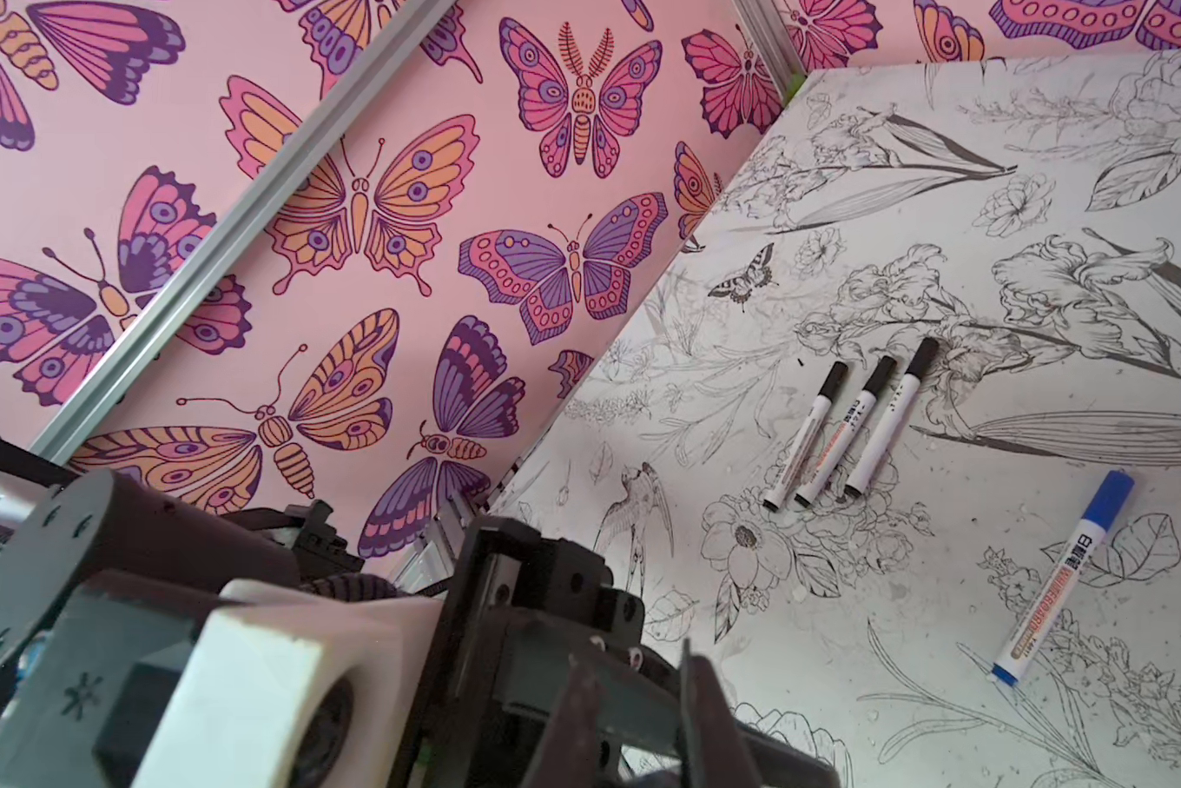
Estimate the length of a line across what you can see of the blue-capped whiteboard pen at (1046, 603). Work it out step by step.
Physical span ≈ 13.8 cm
Opposite edges: (1000, 680), (1126, 474)
Span in the image = √((1126 − 1000)² + (680 − 474)²) = 241 px
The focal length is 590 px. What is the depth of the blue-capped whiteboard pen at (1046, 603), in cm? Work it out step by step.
Distance = focal length × physical span ÷ span in the image = 590 × 13.8 ÷ 241 = 33.8 cm
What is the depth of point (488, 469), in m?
0.810
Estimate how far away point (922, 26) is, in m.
0.650
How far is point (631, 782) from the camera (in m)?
0.071
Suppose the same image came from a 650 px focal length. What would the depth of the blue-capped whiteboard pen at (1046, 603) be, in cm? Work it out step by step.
Distance = focal length × physical span ÷ span in the image = 650 × 13.8 ÷ 241 = 37.2 cm
